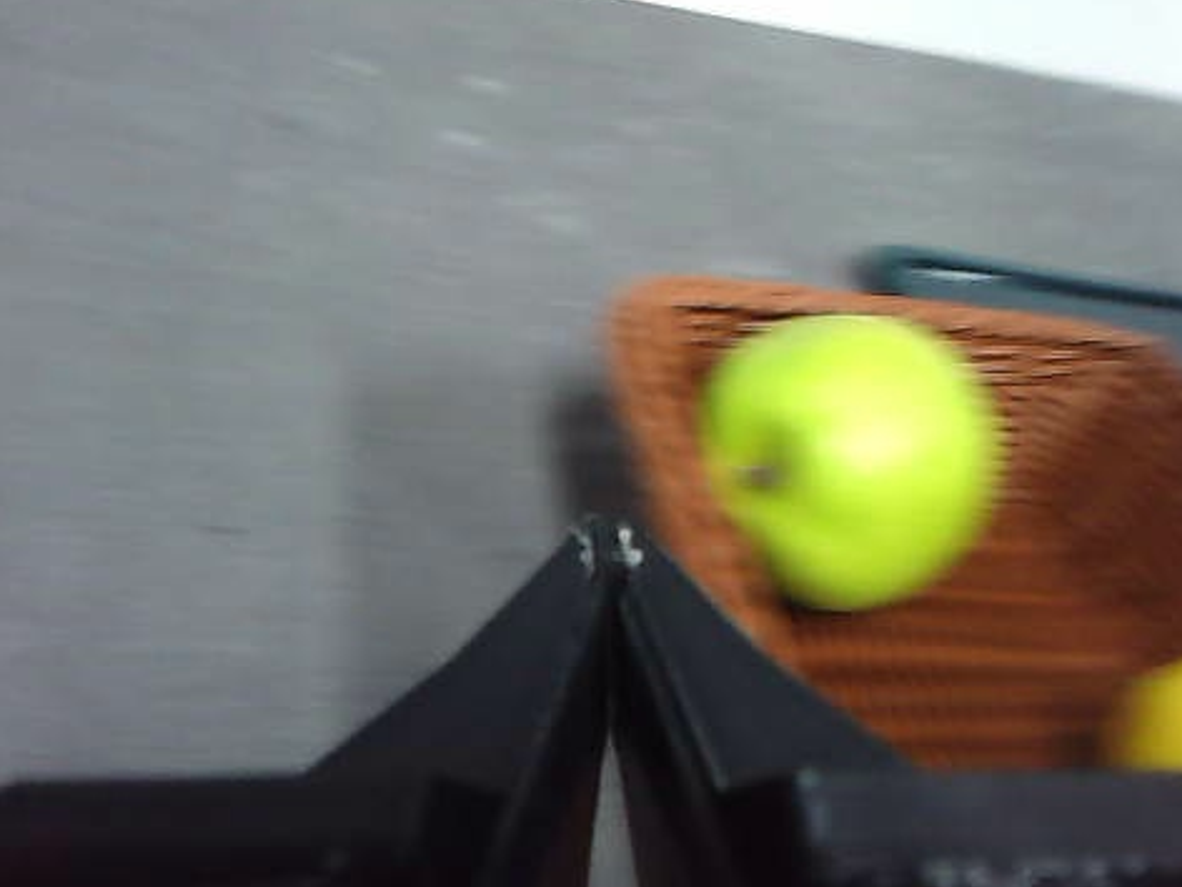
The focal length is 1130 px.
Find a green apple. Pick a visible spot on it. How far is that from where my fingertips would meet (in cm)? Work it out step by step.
Where the fingertips would meet: at (609, 557), depth ≈ 13.3 cm
Green apple: at (850, 427), depth ≈ 25.6 cm
Ahead = object depth − fingertip depth = 25.6 − 13.3 = 12.3 cm
Right of the fingertips ≈ 5.4 cm
Down from the fingertips ≈ -0.4 cm
Straight-line distance = √(ahead² + right² + down²) = √(12.3² + 5.4² + (-0.4)²) = 13.4 cm
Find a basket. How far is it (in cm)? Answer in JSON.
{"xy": [1155, 537], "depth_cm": 33.3}
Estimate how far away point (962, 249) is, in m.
0.56
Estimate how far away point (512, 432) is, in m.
0.35
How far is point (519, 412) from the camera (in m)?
0.36
